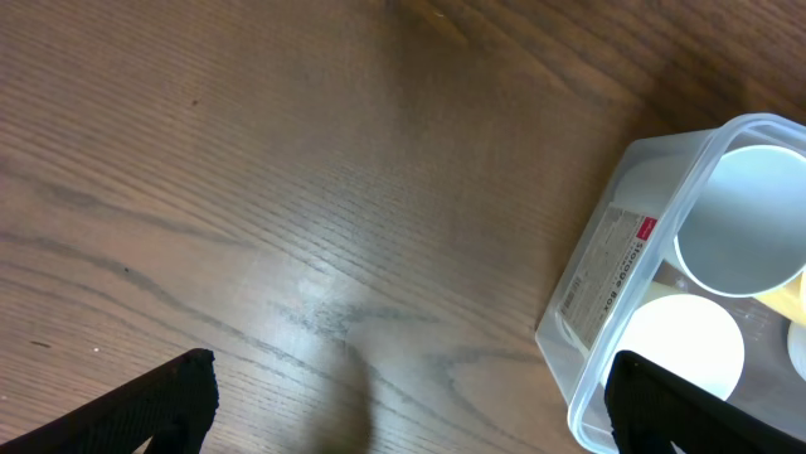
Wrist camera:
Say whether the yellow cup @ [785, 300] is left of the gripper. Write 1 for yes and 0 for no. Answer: 0
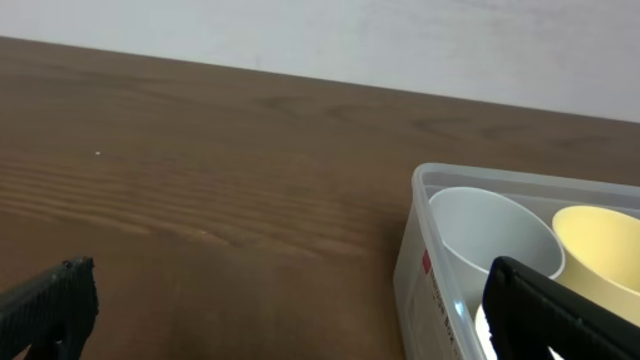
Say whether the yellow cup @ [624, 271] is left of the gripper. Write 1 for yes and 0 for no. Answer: 0
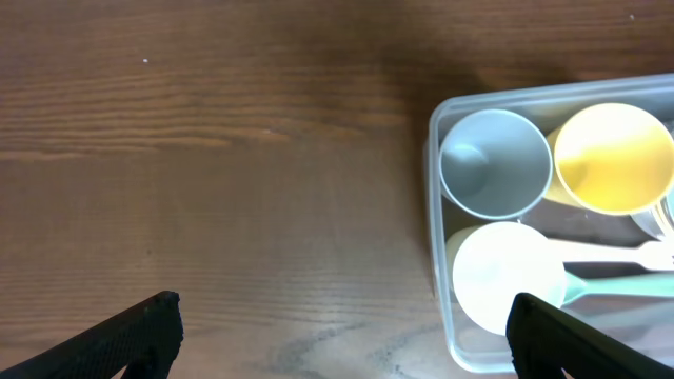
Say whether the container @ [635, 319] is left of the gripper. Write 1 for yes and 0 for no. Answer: 0
